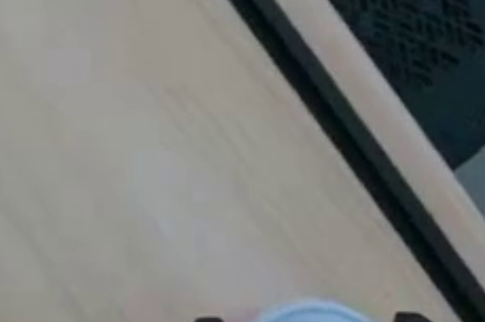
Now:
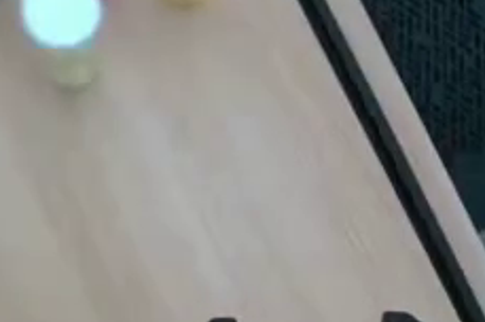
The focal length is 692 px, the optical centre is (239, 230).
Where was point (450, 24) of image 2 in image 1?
out of view
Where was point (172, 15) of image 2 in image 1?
out of view
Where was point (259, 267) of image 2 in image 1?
[63, 194]
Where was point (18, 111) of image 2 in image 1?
out of view
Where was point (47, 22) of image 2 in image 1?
out of view
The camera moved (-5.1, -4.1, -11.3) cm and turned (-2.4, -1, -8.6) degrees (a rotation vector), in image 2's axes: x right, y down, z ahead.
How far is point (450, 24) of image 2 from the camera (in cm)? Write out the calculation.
Match in image 1: out of view, so can't triangulate
Estimated depth: about 66.8 cm
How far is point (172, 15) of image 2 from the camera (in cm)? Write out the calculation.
Match in image 1: out of view, so can't triangulate
Estimated depth: about 30.2 cm
